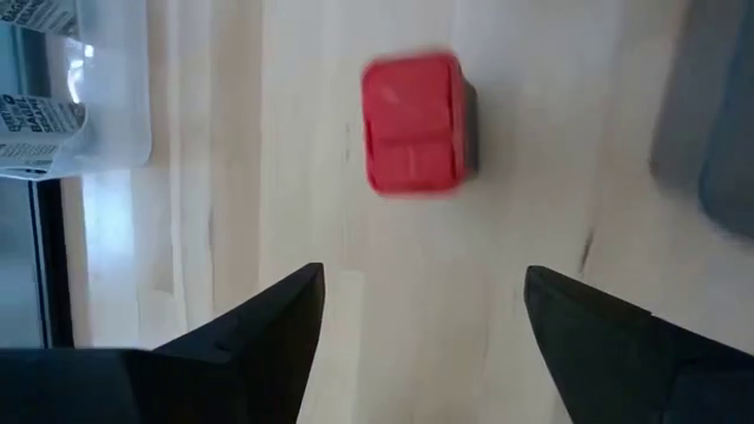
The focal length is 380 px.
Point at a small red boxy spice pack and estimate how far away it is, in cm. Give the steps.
Location: (417, 93)
Opposite edges: (416, 54), (424, 192)
Size in pixels = √((424 - 416)² + (192 - 54)²) = 138 px
Physical size ≈ 6.2 cm
Distance = focal length · physical size / size in pixels = 380 · 6.2 / 138 = 17.1 cm
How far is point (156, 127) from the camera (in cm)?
32.8
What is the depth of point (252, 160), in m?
0.30
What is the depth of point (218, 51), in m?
0.30
